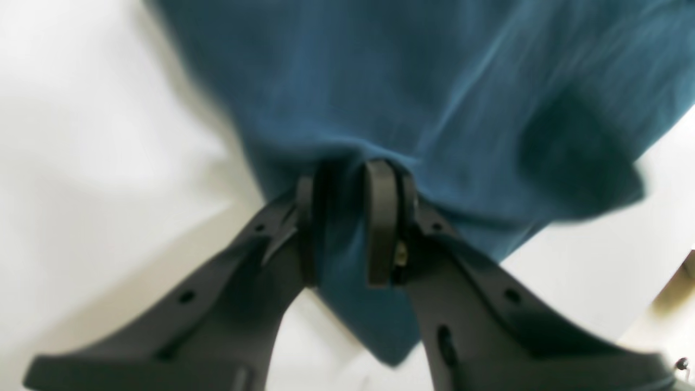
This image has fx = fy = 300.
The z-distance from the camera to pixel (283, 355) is 14.8 cm.
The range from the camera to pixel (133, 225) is 12.8 cm.
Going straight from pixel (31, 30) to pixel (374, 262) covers 16.4 cm.
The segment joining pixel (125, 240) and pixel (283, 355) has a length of 9.1 cm.
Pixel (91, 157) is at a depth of 12.2 cm.
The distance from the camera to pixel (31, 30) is 11.5 cm.
